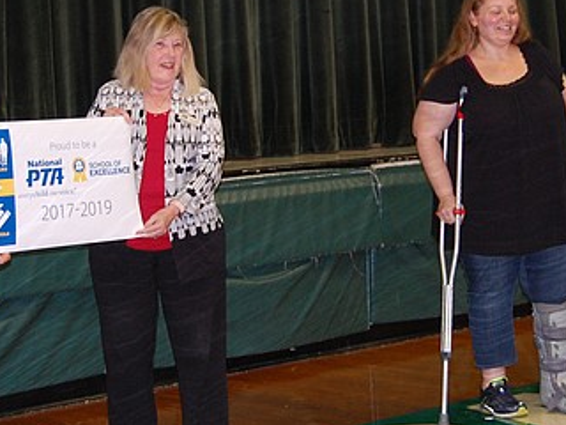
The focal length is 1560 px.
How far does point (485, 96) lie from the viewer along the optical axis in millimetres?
5434

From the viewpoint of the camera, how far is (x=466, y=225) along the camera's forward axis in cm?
558

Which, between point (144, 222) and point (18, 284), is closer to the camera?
point (144, 222)

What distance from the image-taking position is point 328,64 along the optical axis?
7698mm

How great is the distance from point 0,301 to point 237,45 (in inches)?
78.5

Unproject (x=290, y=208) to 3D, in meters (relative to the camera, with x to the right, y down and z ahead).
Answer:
(0.03, -0.02, 6.77)

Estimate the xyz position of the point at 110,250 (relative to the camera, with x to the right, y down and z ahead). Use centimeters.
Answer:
(-53, 12, 480)

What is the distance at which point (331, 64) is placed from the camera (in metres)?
7.70

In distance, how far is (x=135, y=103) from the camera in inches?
188

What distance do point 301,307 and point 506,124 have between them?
1.88 metres

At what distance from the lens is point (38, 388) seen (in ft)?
20.2

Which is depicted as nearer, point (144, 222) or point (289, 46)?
point (144, 222)

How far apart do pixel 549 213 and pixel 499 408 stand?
0.73 m

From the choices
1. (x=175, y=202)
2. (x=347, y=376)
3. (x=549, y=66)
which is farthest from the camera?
(x=347, y=376)

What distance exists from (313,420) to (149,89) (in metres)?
1.66

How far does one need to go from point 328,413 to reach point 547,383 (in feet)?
2.72

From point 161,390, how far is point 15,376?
0.74 metres

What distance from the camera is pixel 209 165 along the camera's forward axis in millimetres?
4791

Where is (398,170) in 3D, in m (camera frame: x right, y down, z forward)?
(0.54, -0.19, 7.27)

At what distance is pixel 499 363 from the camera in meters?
5.70

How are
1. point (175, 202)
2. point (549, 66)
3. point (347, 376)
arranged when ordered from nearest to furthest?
point (175, 202) < point (549, 66) < point (347, 376)

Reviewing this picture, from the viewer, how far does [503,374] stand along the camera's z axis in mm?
5706
